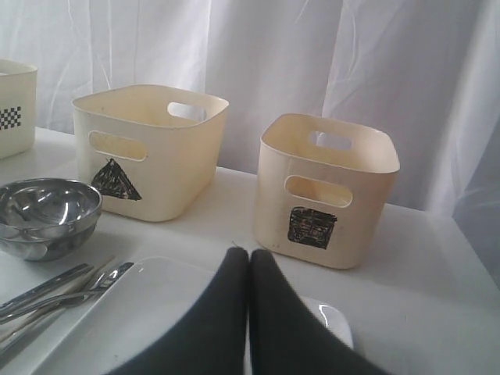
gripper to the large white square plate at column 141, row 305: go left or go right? left
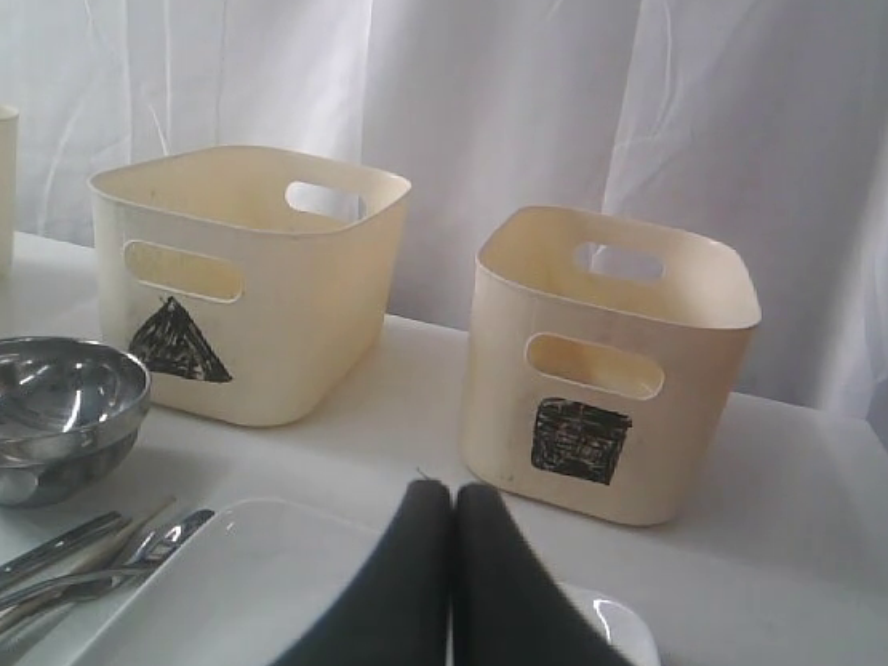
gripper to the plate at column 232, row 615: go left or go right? left
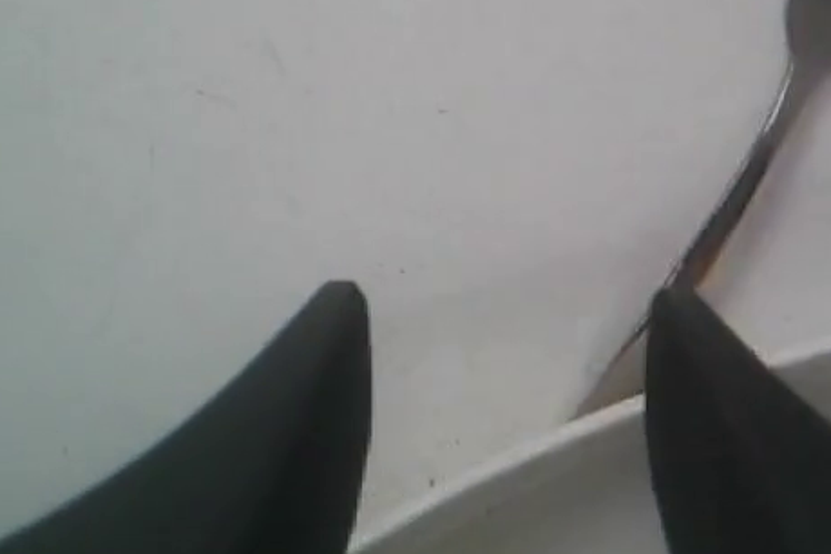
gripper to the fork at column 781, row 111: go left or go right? right
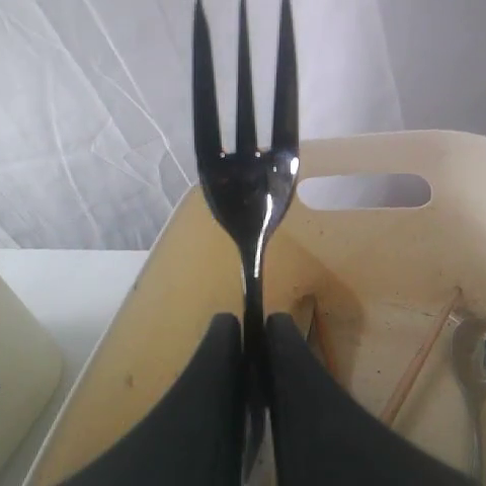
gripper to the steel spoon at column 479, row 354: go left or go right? right
